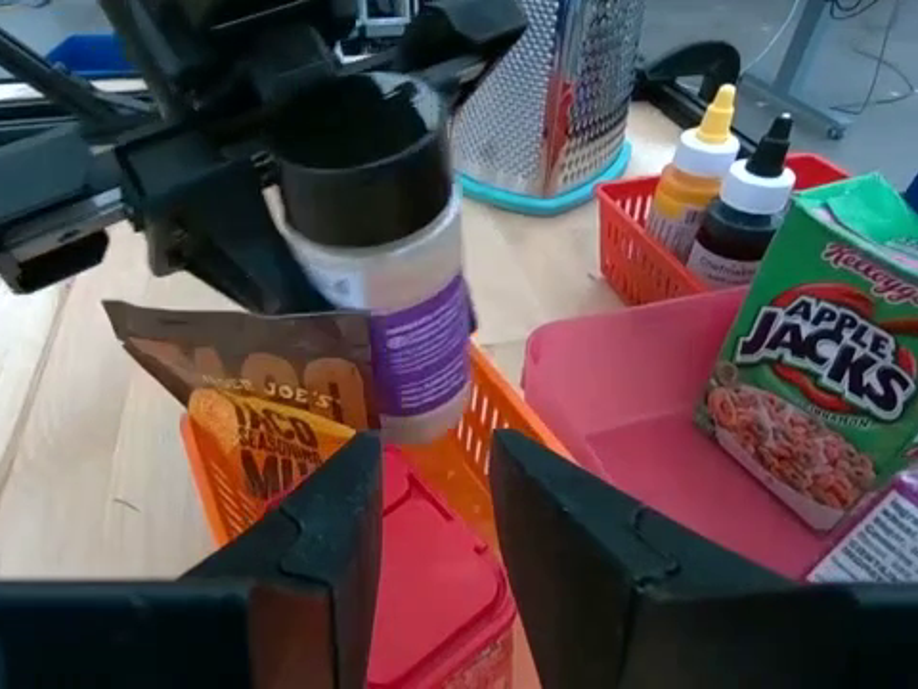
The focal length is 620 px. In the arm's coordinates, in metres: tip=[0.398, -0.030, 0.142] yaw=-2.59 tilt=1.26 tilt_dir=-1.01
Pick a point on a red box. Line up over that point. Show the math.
Red box: at (429, 557)
Where the gripper would land: (428, 621)
Error right in the picture ≈ 0.002 m
Error up in the picture ≈ 0.016 m
Picture right, in the arm's axes = (cos(yaw), sin(yaw)) = (cos(-2.59), sin(-2.59)) = (-0.852, -0.524)
Picture up, in the arm's axes = (-sin(yaw), cos(yaw)) = (0.524, -0.852)
Move = error right · picture right + error up · picture up = 0.002 · (-0.852, -0.524) + 0.016 · (0.524, -0.852) = (0.007, -0.015) m
Goal = tip + move = (0.398, -0.030) + (0.007, -0.015) = (0.405, -0.045) m
Distance to move = √(0.007² + (-0.015)²) = 0.017 m
Lined up before moving (within 0.02 m)? 0.017 < 0.02, so yes
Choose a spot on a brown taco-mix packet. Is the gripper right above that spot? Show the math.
Brown taco-mix packet: at (266, 410)
Where the gripper would land: (428, 621)
Error right in the picture ≈ -0.044 m
Error up in the picture ≈ 0.060 m
Picture right, in the arm's axes = (cos(yaw), sin(yaw)) = (cos(-2.59), sin(-2.59)) = (-0.852, -0.524)
Picture up, in the arm's axes = (-sin(yaw), cos(yaw)) = (0.524, -0.852)
Move = error right · picture right + error up · picture up = -0.044 · (-0.852, -0.524) + 0.060 · (0.524, -0.852) = (0.069, -0.028) m
Goal = tip + move = (0.398, -0.030) + (0.069, -0.028) = (0.467, -0.058) m
Distance to move = √(0.069² + (-0.028)²) = 0.074 m
Lined up (within 0.02 m)? 0.074 ≥ 0.02, so no
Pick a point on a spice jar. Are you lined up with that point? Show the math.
Spice jar: at (375, 270)
Where the gripper would land: (428, 621)
Error right in the picture ≈ -0.010 m
Error up in the picture ≈ 0.062 m
Picture right, in the arm's axes = (cos(yaw), sin(yaw)) = (cos(-2.59), sin(-2.59)) = (-0.852, -0.524)
Picture up, in the arm's axes = (-sin(yaw), cos(yaw)) = (0.524, -0.852)
Move = error right · picture right + error up · picture up = -0.010 · (-0.852, -0.524) + 0.062 · (0.524, -0.852) = (0.041, -0.048) m
Goal = tip + move = (0.398, -0.030) + (0.041, -0.048) = (0.439, -0.078) m
Distance to move = √(0.041² + (-0.048)²) = 0.063 m
Lined up (within 0.02 m)? 0.063 ≥ 0.02, so no
